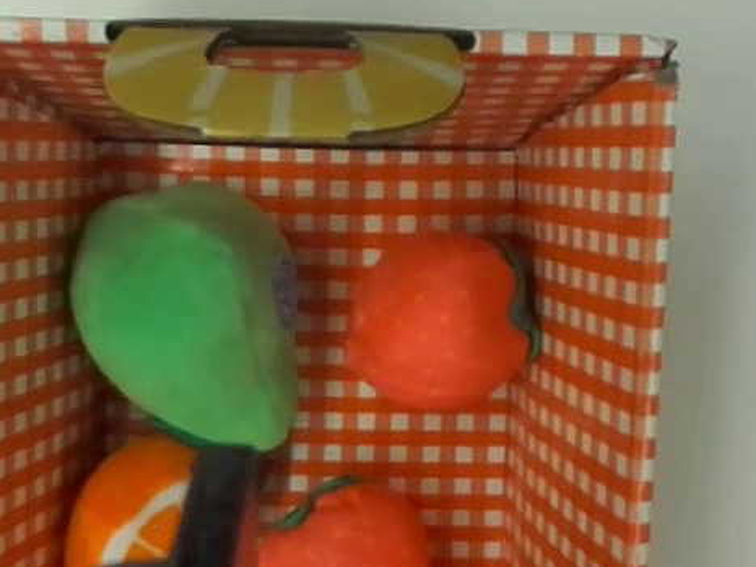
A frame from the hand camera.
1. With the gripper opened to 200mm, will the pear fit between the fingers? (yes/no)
yes
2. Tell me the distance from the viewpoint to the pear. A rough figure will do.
319mm.
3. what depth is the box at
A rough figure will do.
It's roughly 308mm from the lens.
